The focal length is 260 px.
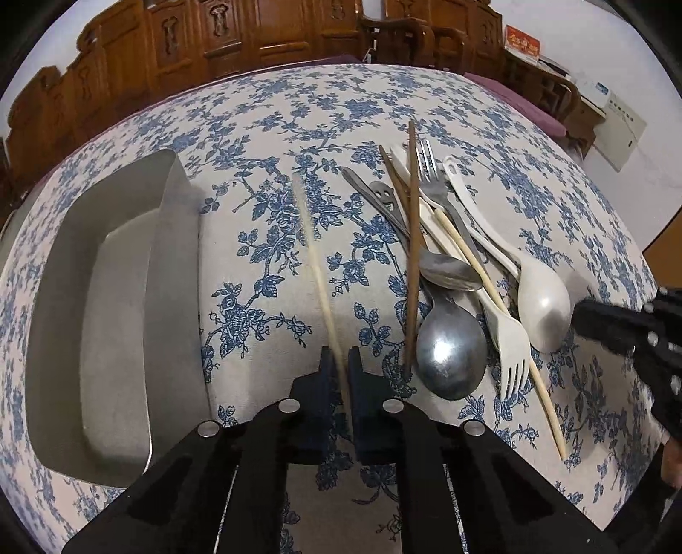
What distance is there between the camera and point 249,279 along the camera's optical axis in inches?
5.99

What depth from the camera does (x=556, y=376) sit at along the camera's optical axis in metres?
0.122

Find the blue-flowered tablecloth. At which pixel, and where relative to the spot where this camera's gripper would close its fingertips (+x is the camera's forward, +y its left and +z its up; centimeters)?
(264, 128), offset (11.3, 8.4, 21.5)

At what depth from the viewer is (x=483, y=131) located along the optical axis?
26.6 centimetres

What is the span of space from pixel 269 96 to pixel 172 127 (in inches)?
6.05

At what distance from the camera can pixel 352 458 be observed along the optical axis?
10.7cm

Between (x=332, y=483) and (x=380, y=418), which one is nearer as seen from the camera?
(x=380, y=418)

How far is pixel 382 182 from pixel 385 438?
184 millimetres

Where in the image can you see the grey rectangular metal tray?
(64, 298)

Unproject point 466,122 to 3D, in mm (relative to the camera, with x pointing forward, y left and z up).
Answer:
(275, -172, 230)

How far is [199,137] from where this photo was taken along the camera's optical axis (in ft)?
0.803

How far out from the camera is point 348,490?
9.9 cm

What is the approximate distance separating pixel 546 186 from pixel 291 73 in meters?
0.472

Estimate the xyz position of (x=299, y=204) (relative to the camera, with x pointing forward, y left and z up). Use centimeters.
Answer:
(18.3, 3.0, 6.3)

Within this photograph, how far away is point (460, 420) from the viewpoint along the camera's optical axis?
115mm

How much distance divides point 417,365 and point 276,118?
0.300 meters

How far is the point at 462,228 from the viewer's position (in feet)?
0.533

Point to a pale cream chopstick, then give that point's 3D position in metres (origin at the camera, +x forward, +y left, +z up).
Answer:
(316, 265), at (0.158, 0.015, 0.015)

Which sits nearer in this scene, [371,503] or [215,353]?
[371,503]
